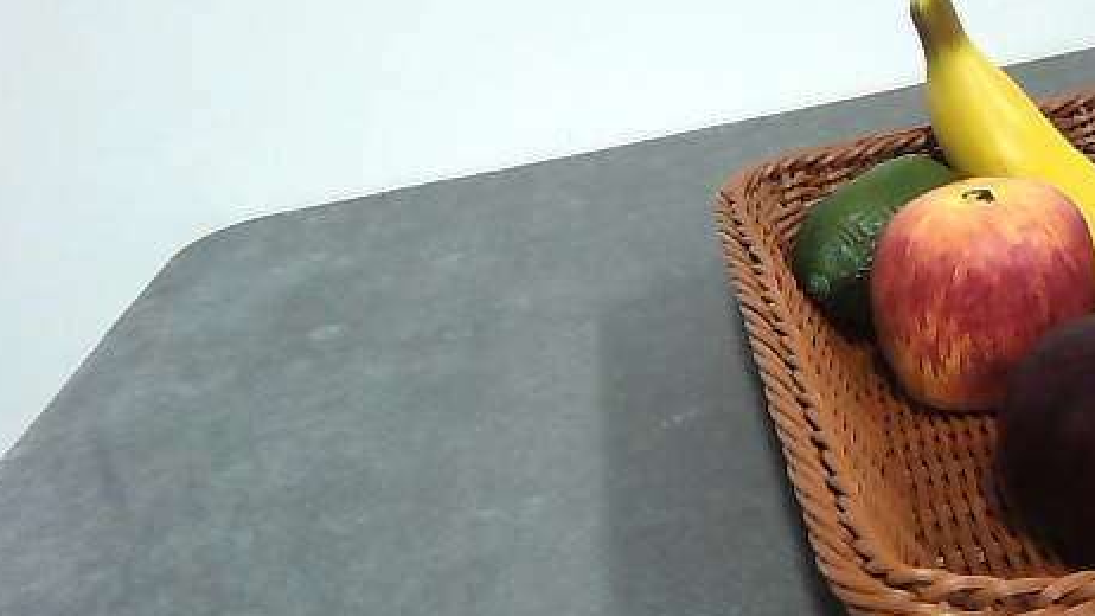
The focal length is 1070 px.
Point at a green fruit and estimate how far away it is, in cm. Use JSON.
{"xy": [842, 226], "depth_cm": 38.3}
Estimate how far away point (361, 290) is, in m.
0.573
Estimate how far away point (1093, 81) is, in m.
0.649
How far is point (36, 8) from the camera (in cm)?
63.1
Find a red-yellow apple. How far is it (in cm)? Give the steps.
Location: (984, 261)
Edge pixels: (982, 178), (982, 408)
Size in pixels = 408 - 178 = 230 px
Physical size: about 7.1 cm
Distance from the camera = focal length * physical size / size in pixels = 1070 * 7.1 / 230 = 33.0 cm
